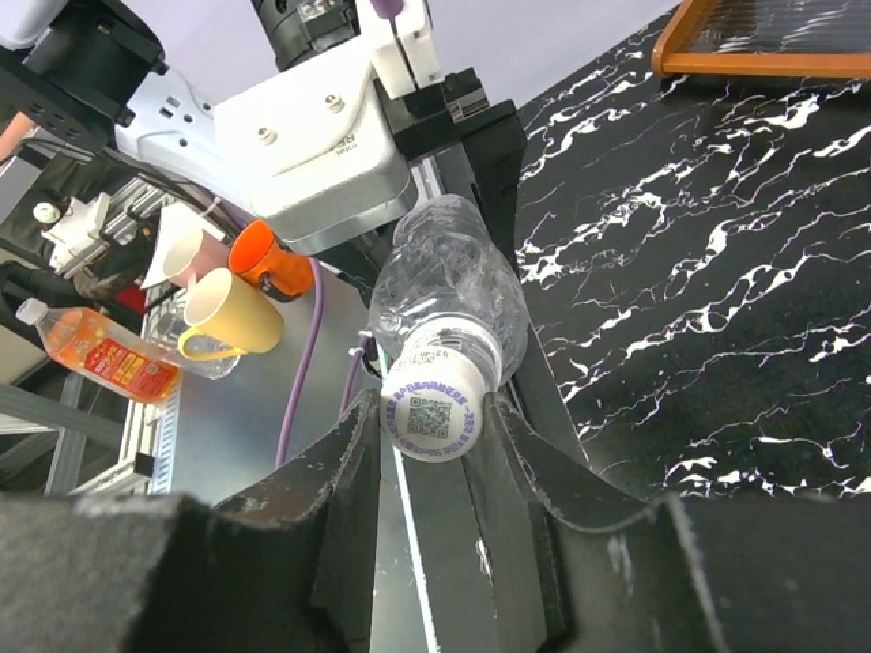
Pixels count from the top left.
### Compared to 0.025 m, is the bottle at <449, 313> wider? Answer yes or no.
Yes

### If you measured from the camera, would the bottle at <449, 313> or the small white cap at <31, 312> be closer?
The bottle

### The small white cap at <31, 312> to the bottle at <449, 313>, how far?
0.707 m

